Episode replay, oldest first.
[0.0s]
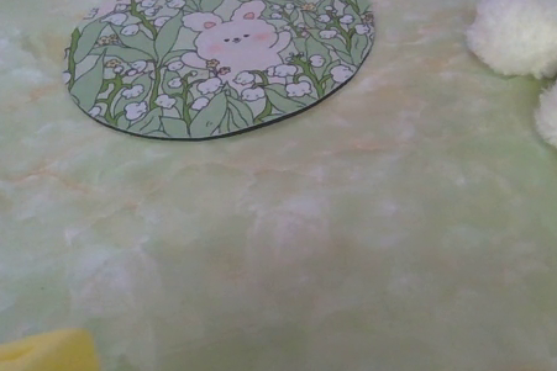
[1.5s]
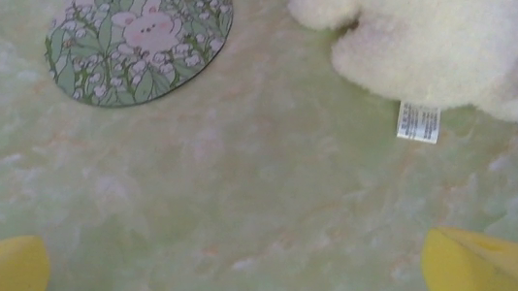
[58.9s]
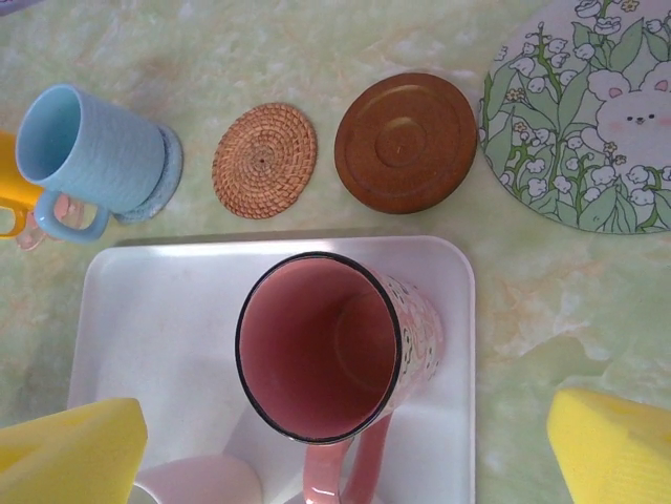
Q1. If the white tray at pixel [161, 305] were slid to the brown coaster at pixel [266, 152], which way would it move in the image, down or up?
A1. up

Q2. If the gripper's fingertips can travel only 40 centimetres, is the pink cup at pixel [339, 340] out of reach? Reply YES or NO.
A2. NO

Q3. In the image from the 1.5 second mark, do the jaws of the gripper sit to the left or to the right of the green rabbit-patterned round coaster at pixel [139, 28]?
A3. right

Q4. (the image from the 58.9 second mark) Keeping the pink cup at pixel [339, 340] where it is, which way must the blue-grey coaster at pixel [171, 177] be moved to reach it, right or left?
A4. right

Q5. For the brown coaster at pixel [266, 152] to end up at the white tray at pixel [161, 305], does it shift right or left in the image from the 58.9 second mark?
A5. left

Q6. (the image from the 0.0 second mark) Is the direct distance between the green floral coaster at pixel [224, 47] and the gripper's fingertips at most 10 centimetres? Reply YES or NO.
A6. NO

